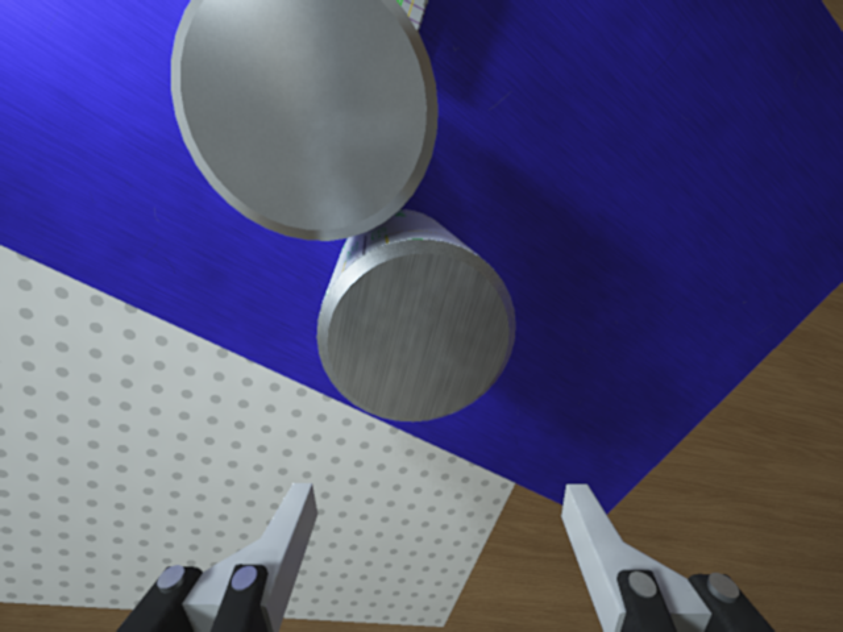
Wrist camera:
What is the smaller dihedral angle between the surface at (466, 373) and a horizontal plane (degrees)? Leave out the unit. 0
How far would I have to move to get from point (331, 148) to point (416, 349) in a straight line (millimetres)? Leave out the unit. 71
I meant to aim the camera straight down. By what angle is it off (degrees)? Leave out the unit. 23
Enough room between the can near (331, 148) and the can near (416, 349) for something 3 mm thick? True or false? True
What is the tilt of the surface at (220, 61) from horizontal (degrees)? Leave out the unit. 0
